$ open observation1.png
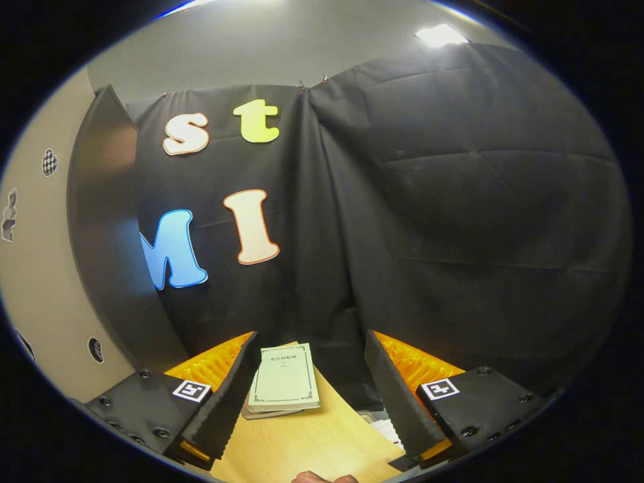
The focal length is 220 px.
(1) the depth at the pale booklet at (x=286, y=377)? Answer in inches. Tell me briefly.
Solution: Close to 16.3 in.
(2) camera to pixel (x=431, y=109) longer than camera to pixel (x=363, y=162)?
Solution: No
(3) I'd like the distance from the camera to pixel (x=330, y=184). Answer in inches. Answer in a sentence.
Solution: It's roughly 31.2 in from the lens.
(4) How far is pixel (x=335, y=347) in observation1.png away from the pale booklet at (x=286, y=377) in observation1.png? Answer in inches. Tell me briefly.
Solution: Roughly 19.0 in in a straight line.
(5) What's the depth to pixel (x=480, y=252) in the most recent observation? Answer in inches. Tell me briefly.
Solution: Looks like 18.4 in.
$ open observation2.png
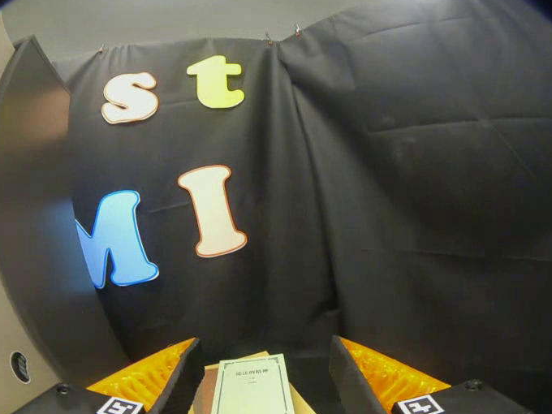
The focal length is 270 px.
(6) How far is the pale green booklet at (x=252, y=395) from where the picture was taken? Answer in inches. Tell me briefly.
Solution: 14.8 in, roughly.
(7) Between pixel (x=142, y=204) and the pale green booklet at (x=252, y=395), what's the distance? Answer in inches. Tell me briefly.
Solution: Around 24.8 in, point to point.
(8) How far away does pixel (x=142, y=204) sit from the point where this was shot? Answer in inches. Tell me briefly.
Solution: Somewhere near 26.8 in.
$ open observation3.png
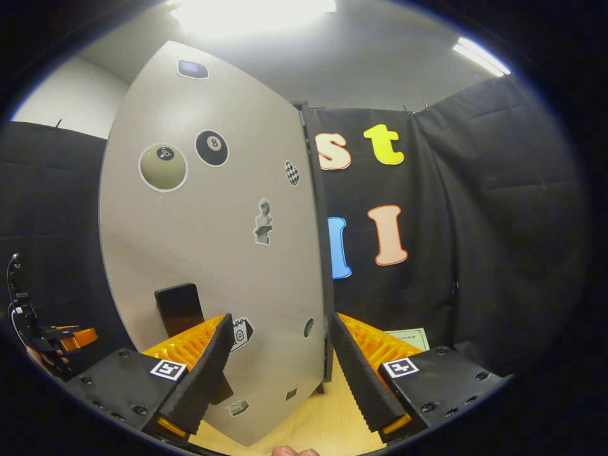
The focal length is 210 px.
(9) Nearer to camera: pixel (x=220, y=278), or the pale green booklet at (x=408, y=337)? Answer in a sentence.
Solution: Pixel (x=220, y=278) is in front.
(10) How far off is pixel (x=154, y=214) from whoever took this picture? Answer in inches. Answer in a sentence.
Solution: The camera is 5.0 in from pixel (x=154, y=214).
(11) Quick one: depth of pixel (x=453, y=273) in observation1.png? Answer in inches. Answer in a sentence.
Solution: The depth is 20.9 in.
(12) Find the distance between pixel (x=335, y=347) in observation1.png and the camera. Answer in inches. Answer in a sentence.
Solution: Pixel (x=335, y=347) in observation1.png sits about 33.2 in away.
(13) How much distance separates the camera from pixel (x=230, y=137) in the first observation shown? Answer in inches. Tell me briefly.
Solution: Estimated at 28.8 in.
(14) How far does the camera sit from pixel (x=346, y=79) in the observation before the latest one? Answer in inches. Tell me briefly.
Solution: Approximately 27.4 in.
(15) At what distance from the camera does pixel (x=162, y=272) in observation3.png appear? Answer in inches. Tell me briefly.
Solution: About 5.0 in.
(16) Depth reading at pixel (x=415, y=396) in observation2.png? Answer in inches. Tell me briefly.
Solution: Roughly 2.6 in from the viewpoint.
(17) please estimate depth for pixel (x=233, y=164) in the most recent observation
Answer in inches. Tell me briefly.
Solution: 8.4 in.
